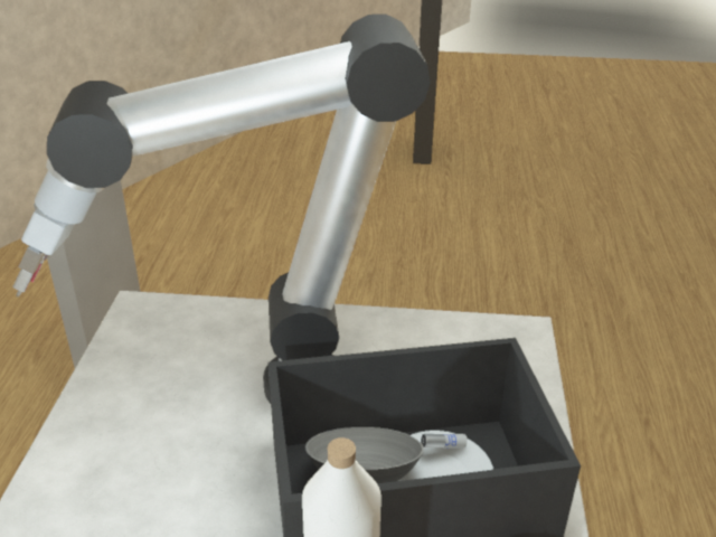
What's the range from the camera to the battery at <444, 441>? Use m. Digits only.
Answer:
1.23
What's the range from the camera to pixel <495, 512>? Use m. Digits only.
Answer:
1.05
What's the range from the camera to pixel <364, 401>? Use m. Digits only.
Answer:
1.24
